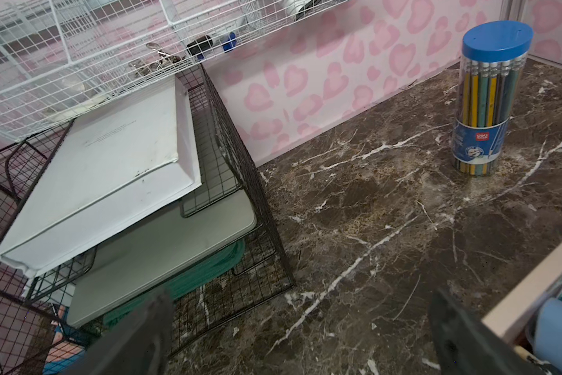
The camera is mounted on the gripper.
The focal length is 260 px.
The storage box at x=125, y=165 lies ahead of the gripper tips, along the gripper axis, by 16 cm.
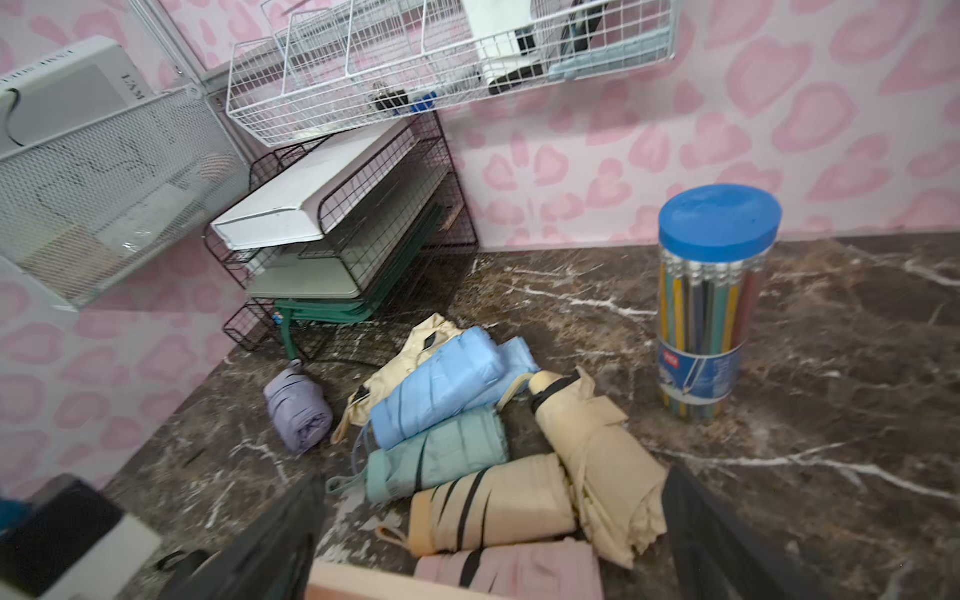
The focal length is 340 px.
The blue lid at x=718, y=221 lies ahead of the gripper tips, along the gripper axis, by 16 cm.
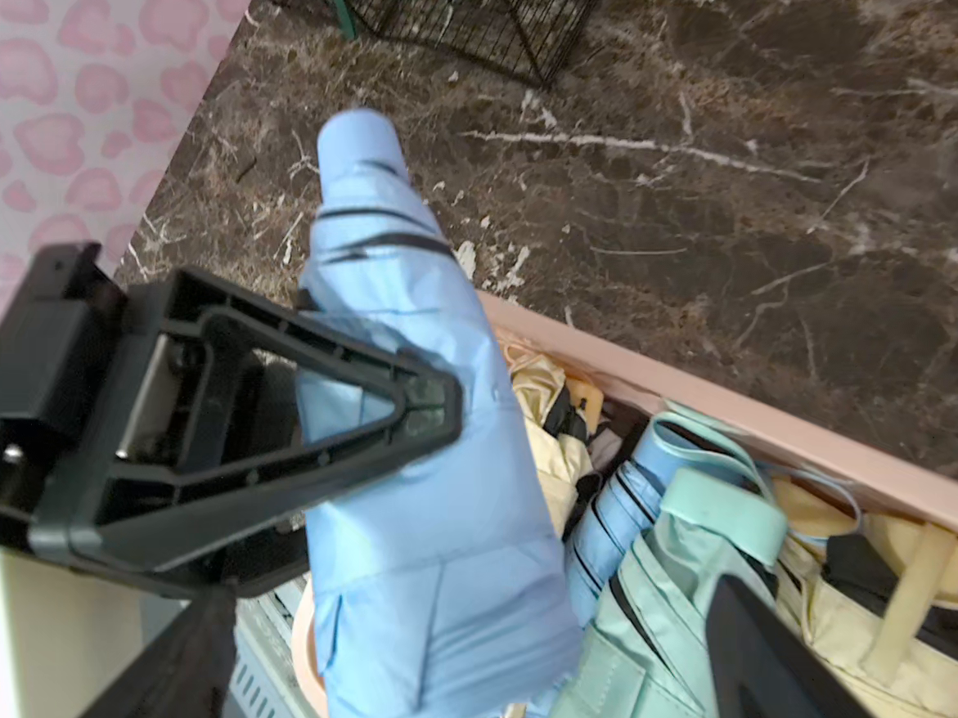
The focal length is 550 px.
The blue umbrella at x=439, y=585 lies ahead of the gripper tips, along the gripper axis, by 2 cm.
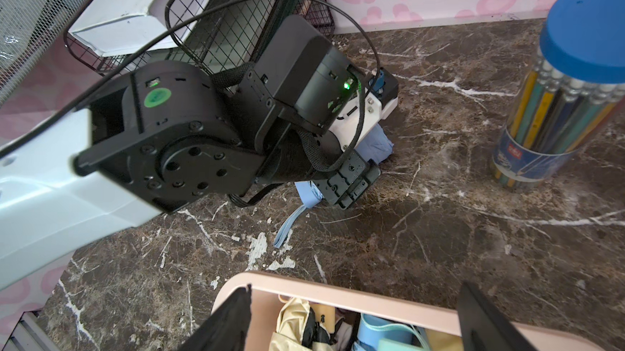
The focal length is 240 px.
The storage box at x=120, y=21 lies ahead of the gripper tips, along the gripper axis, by 24 cm.
